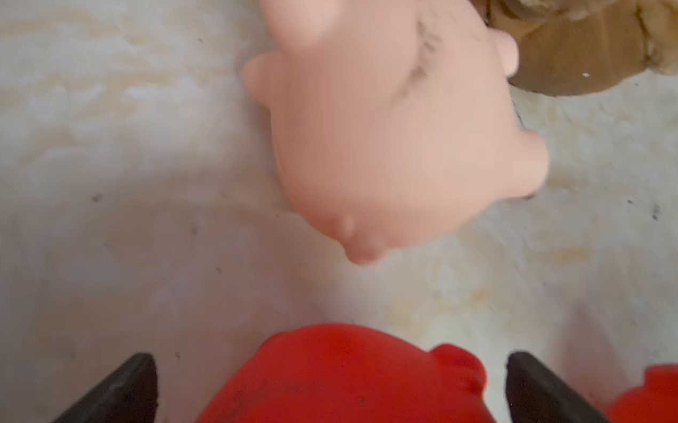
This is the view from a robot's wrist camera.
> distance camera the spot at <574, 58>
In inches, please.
approximately 9.3 in
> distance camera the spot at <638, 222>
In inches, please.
approximately 12.8 in
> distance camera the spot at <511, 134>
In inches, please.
approximately 5.4 in
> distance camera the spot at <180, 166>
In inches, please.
approximately 6.6 in
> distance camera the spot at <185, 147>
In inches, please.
approximately 6.8 in
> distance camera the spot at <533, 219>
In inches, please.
approximately 10.5 in
